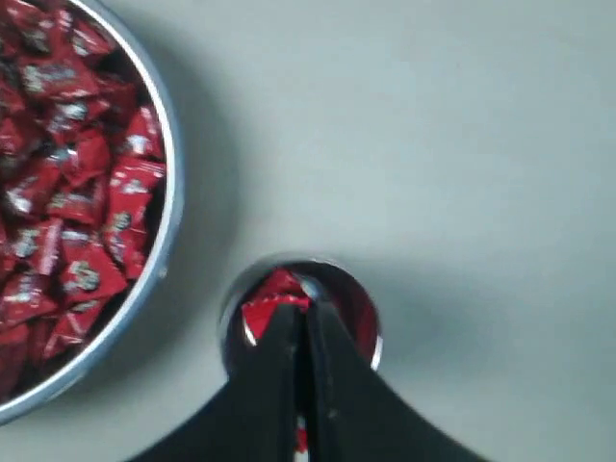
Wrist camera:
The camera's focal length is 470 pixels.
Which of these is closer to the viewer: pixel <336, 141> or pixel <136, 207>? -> The closer one is pixel <136, 207>.
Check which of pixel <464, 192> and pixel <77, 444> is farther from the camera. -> Pixel <464, 192> is further.
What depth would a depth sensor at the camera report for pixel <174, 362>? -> It's 10 in away.
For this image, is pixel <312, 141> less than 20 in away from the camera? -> Yes
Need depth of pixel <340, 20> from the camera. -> That's 11 in.
